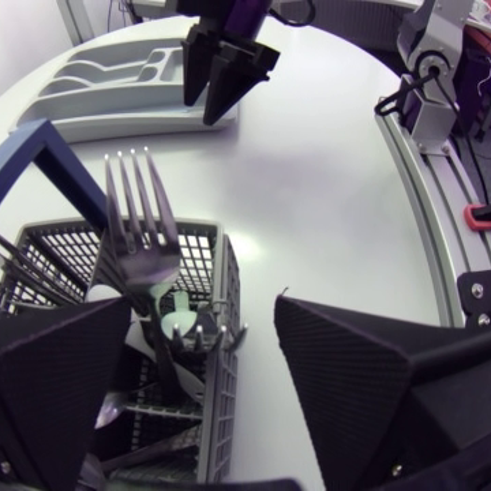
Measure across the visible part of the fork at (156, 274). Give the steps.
Actual size ≈ 2.3 cm
Edges: (125, 283), (178, 268)
Size in the image = √((178 − 125)² + (283 − 268)²) = 55 px
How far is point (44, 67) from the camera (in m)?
0.70
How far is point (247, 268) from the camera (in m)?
0.29
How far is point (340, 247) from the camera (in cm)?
28.6
